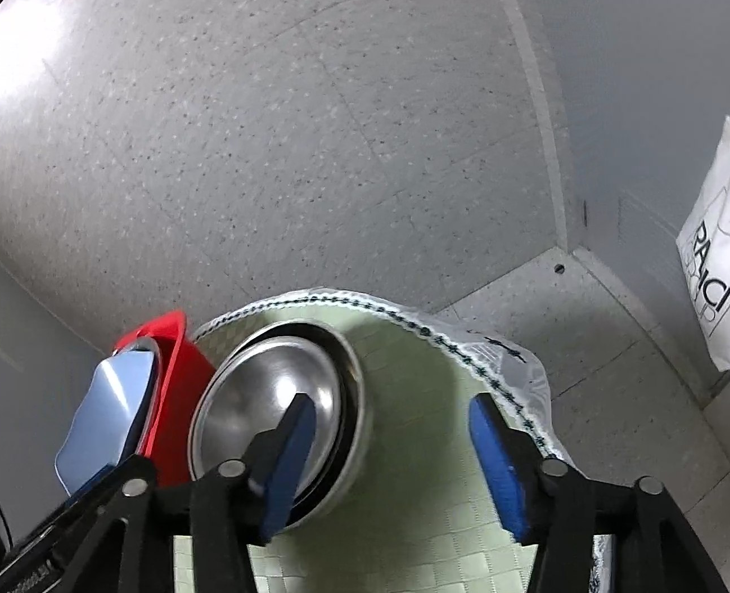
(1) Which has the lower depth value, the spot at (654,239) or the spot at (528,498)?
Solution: The spot at (528,498)
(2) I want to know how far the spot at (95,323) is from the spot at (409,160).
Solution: 127 centimetres
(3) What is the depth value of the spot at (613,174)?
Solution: 79 centimetres
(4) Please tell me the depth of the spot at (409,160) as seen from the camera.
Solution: 96 centimetres
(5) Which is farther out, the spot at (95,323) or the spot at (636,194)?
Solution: The spot at (95,323)
